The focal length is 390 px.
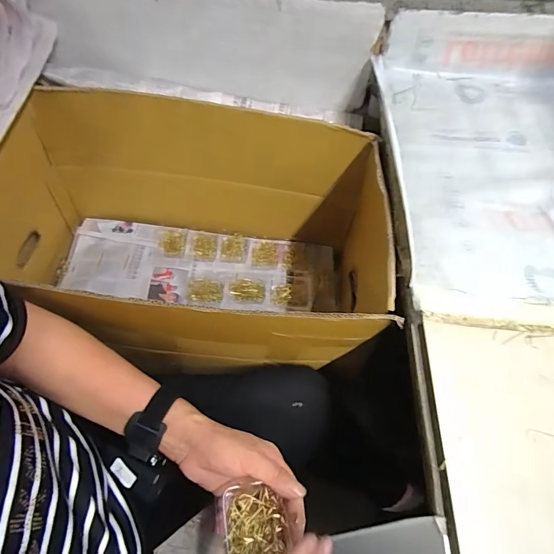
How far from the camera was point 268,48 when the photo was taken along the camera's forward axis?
0.691m

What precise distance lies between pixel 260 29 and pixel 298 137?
0.200 metres

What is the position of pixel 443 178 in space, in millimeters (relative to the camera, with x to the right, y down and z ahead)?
(235, -138, 552)

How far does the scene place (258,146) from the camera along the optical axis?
2.249 feet

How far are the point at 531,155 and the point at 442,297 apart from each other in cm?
31.6

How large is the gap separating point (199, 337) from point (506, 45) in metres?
0.694

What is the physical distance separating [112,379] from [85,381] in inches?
0.96

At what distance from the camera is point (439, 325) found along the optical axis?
0.428m

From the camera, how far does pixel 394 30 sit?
656mm

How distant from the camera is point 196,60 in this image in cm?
70.2

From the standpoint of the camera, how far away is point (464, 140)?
601mm

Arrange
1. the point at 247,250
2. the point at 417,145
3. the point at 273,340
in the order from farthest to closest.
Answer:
the point at 247,250
the point at 417,145
the point at 273,340

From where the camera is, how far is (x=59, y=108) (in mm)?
650

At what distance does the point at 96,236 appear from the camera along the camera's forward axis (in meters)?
0.819

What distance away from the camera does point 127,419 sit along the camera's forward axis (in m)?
0.376

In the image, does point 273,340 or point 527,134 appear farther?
point 527,134

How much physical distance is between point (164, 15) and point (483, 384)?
2.358 feet

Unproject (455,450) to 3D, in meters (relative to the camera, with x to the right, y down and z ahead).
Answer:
(0.164, 0.160, 0.356)

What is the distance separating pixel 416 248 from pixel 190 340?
0.312 meters

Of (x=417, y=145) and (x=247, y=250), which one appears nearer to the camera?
(x=417, y=145)

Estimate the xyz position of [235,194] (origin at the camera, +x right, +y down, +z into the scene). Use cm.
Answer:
(-8.6, -16.8, 79.1)

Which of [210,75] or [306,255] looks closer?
[210,75]

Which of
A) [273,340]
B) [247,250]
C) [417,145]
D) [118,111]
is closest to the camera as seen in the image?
[273,340]
